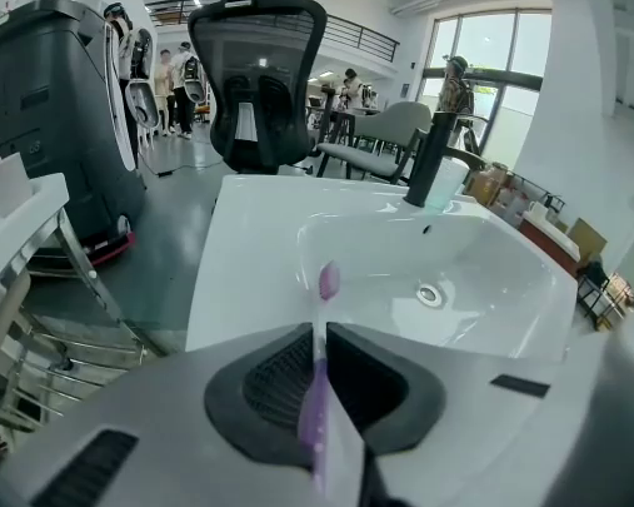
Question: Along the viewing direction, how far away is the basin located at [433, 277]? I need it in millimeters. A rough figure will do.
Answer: 378 mm

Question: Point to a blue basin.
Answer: I'd need a view that shows the blue basin, and this one doesn't.

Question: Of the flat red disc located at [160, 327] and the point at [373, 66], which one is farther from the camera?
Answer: I don't see a flat red disc.

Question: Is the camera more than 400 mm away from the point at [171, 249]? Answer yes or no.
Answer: yes

